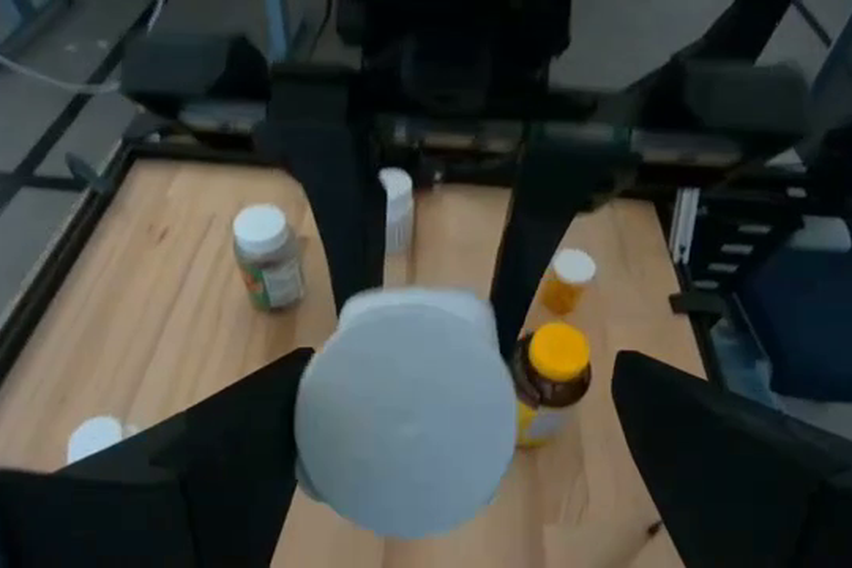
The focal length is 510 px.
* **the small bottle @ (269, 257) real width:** 58 millimeters
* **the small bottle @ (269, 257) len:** 114 millimeters
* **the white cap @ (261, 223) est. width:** 50 millimeters
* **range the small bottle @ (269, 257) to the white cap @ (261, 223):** 34 millimeters
